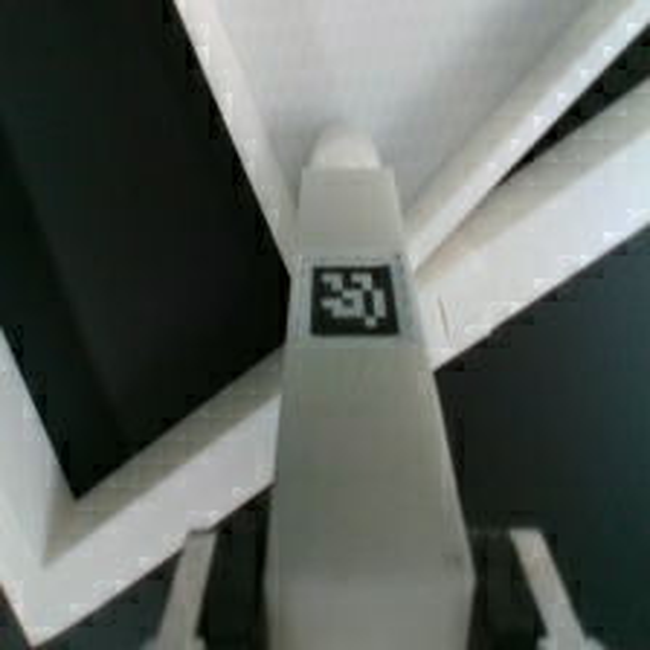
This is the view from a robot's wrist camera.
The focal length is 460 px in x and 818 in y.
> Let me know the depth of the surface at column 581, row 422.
That's 22.5 centimetres.
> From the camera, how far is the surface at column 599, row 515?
23.6 centimetres or so.
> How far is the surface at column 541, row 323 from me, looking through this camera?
I'd say 21.4 centimetres.
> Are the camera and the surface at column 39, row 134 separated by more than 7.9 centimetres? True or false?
true
